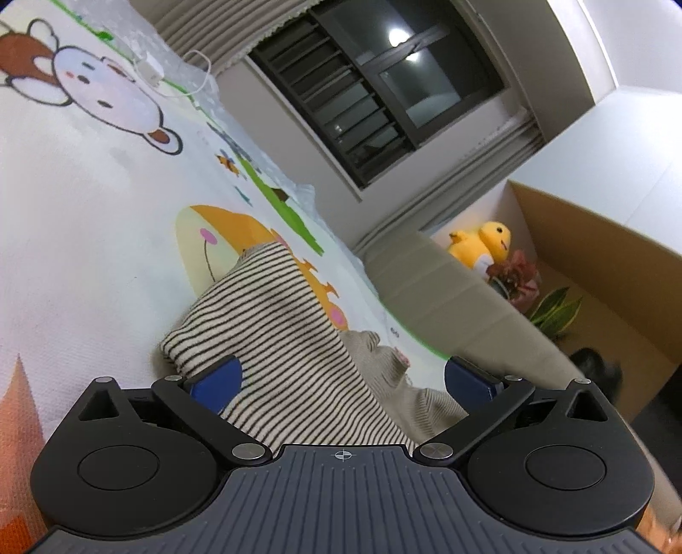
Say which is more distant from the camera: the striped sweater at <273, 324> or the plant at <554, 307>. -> The plant
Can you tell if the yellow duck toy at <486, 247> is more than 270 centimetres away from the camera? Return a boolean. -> False
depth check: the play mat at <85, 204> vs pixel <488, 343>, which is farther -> Pixel <488, 343>
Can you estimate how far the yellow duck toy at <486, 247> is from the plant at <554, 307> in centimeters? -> ~41.5 centimetres
